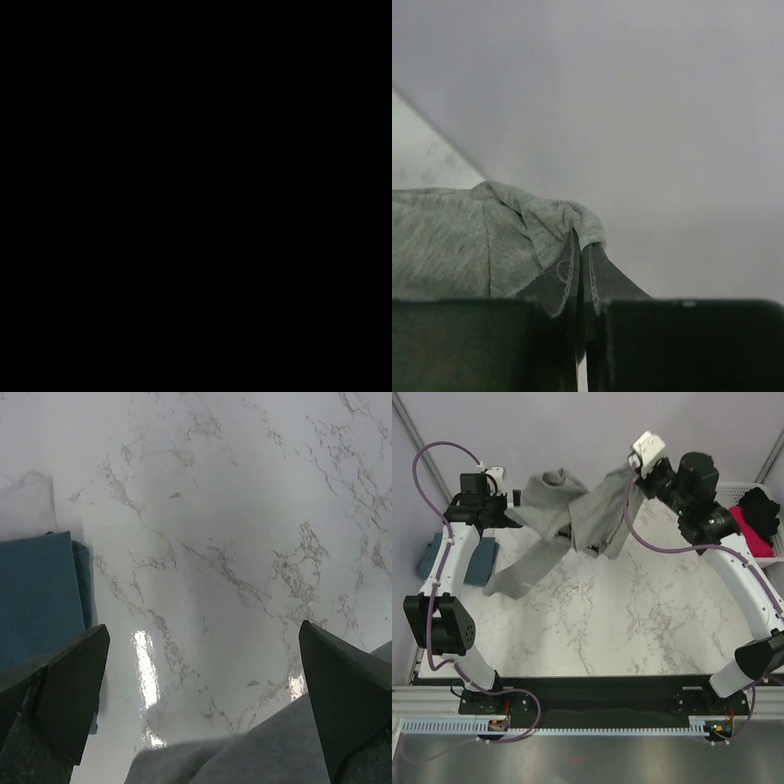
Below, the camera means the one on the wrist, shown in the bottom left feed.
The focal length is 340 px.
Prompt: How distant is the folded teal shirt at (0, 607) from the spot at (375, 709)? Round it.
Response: Estimated: 33 centimetres.

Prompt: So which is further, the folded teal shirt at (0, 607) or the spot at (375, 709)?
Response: That's the folded teal shirt at (0, 607).

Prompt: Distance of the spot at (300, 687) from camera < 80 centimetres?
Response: yes

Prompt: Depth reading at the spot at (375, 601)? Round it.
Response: Estimated at 38 centimetres.

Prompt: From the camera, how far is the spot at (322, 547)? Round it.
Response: 38 centimetres from the camera.

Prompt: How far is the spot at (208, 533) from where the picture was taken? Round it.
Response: Roughly 38 centimetres.

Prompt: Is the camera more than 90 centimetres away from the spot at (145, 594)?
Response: no

